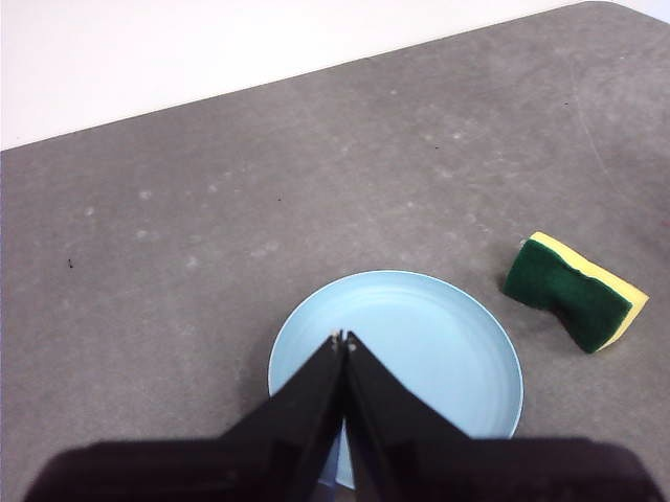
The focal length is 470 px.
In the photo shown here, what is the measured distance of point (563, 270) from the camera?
1.330 ft

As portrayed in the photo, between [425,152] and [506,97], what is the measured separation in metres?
0.20

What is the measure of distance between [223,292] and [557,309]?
0.32 m

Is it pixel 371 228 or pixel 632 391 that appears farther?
pixel 371 228

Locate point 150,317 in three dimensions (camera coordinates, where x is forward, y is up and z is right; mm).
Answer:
(460, -63, -186)

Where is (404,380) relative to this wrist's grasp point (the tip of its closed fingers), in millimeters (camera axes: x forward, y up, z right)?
(267, -81, 52)

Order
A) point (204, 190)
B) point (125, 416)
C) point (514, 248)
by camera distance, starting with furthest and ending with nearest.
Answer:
point (204, 190)
point (514, 248)
point (125, 416)

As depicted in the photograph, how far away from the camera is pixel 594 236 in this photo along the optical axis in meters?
0.52

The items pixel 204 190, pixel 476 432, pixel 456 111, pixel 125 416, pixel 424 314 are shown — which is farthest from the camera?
pixel 456 111

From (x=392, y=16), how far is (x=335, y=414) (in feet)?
2.70

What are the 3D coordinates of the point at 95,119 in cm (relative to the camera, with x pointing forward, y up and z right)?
(69.3, 19.2, -35.8)

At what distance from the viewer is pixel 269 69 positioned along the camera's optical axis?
0.76 m

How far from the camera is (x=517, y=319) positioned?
1.460 ft

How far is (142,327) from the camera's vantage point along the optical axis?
0.45 metres

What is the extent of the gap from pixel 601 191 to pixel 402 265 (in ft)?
0.88

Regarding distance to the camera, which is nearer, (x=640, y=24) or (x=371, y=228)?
(x=371, y=228)

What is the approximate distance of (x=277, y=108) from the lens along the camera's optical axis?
734 millimetres

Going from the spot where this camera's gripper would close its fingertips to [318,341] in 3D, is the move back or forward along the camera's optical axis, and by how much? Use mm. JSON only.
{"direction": "forward", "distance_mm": 295}

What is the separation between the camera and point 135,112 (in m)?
0.71

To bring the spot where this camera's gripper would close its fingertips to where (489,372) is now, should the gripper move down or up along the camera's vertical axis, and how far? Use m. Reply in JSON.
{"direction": "down", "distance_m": 0.072}

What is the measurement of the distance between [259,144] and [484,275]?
0.36m

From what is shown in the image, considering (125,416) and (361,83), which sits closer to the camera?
(125,416)

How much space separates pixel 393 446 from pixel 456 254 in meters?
0.45

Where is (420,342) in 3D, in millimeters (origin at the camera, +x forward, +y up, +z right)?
(424, -81, 69)

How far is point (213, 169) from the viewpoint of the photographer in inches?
24.68

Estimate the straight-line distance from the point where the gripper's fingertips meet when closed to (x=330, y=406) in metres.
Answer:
0.04

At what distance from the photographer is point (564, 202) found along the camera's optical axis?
558 mm
